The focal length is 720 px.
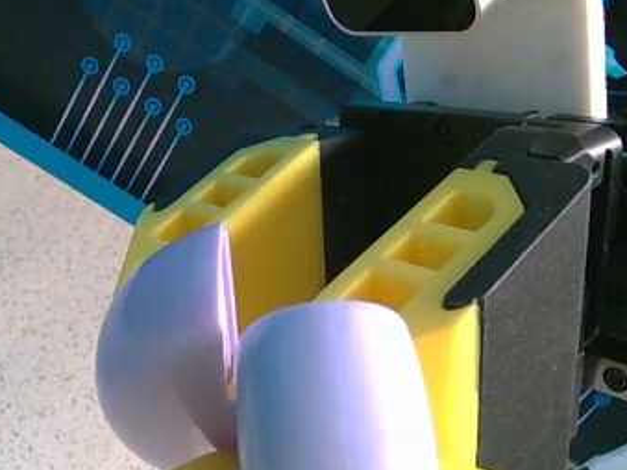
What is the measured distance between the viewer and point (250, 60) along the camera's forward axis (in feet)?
2.296

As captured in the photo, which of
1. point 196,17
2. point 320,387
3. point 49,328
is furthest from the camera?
point 196,17

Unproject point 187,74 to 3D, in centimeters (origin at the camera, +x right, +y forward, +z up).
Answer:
(-12.4, 71.4, 15.8)

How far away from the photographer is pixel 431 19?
0.491 ft

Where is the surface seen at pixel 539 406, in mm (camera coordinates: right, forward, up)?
(39, 123, -29)

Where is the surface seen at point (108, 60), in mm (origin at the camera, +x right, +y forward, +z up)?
(-204, 720, 173)

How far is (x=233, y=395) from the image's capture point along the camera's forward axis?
89 mm

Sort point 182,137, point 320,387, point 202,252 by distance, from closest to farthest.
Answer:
point 320,387 < point 202,252 < point 182,137

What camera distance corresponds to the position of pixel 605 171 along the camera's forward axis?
0.442 feet

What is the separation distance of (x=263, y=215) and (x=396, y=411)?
0.086 m

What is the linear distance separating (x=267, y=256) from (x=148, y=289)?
0.057m

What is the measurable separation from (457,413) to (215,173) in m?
0.081

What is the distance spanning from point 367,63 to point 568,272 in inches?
23.21

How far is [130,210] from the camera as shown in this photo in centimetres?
75.0

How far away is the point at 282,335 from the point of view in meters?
0.073

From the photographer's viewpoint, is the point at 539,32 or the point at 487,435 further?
the point at 539,32

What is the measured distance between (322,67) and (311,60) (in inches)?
0.50

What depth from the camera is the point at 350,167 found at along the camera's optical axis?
0.167 meters

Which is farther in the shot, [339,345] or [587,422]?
[587,422]

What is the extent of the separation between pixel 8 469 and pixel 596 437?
61.3cm

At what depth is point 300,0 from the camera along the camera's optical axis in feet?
2.208

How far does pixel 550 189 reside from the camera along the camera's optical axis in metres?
0.120
